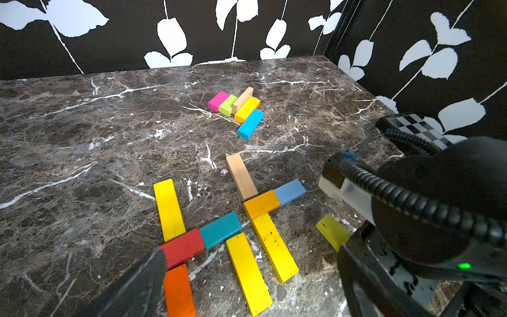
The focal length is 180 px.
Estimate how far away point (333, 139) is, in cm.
45.9
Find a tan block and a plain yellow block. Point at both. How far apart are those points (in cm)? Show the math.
Tan block: pixel (241, 177), depth ≈ 32.9 cm
Plain yellow block: pixel (248, 273), depth ≈ 24.2 cm
Gap across the image ≈ 11.2 cm
Depth gap = 32.9 − 24.2 = 8.7 cm
Distance = √(gap across the image² + depth gap²) = √(11.2² + 8.7²) = 14.2 cm
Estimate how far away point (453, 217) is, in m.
0.068
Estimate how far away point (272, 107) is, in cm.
49.4
